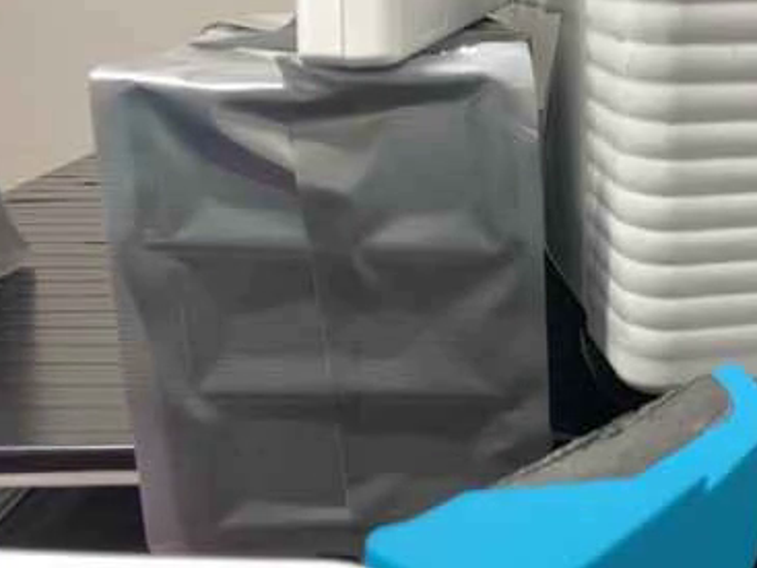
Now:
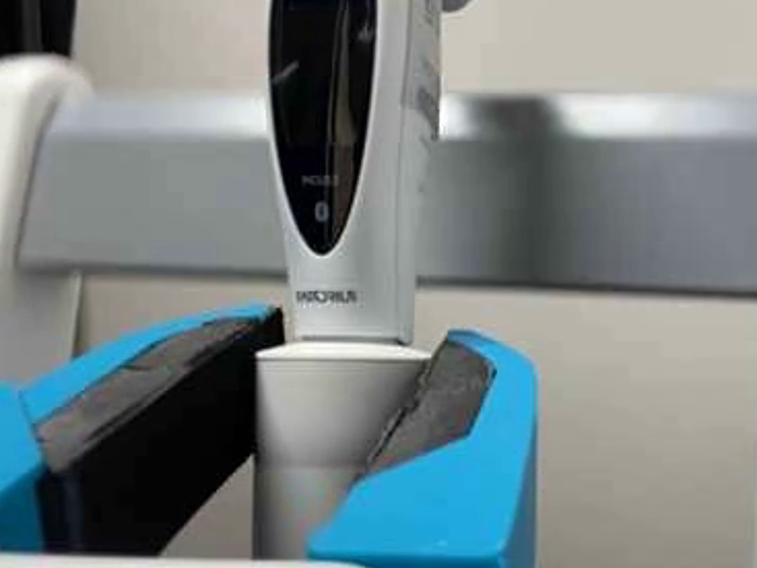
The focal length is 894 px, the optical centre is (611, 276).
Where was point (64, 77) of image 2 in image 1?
out of view
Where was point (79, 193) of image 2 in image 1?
out of view
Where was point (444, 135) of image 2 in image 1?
out of view
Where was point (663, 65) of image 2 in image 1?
out of view
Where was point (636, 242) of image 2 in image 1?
out of view
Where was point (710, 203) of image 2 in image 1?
out of view
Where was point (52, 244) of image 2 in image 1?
out of view
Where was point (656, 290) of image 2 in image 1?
out of view
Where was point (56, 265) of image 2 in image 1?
out of view
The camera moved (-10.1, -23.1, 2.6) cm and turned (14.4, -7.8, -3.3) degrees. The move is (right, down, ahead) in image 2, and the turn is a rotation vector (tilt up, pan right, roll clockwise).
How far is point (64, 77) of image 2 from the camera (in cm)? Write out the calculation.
In image 1: out of view, so can't triangulate
Depth ~ 26.4 cm
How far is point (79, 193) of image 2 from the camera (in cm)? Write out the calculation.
In image 1: out of view, so can't triangulate
Depth ~ 24.9 cm
